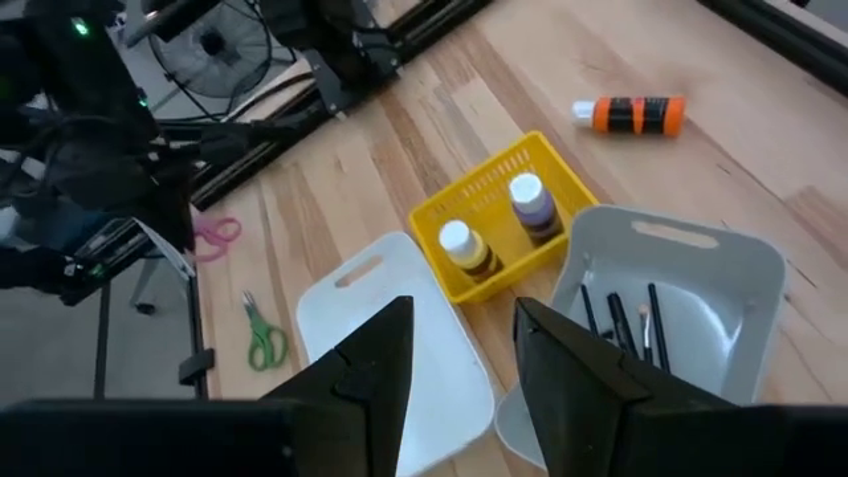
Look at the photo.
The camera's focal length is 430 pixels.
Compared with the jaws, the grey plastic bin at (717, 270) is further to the right in the image.
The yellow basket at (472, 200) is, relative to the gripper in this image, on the right.
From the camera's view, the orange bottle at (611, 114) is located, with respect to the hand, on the right.
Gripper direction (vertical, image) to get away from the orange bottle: down.
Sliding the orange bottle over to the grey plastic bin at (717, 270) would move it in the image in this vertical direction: down.
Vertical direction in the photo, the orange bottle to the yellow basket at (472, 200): down.
